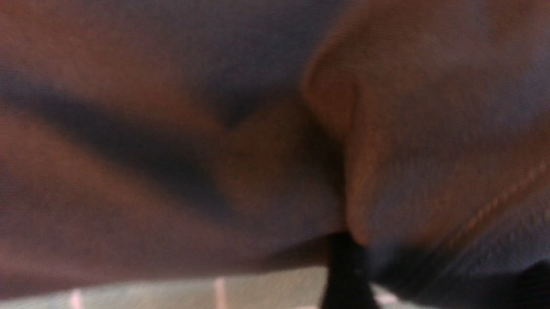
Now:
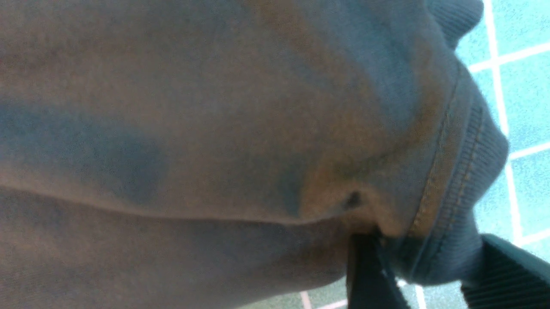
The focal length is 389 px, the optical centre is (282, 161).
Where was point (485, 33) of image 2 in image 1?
out of view
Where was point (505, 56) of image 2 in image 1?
out of view
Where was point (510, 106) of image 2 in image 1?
out of view
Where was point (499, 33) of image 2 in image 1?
out of view
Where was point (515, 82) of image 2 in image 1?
out of view
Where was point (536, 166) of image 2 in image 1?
out of view
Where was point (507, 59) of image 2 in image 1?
out of view
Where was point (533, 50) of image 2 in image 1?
out of view
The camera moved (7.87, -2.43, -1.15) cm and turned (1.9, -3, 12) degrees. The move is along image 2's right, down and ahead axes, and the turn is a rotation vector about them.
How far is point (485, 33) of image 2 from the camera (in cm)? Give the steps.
Match in image 1: out of view, so can't triangulate
Depth by eye ~ 14.3 cm
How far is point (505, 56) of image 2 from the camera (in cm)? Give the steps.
Match in image 1: out of view, so can't triangulate
Depth by eye ~ 14.7 cm
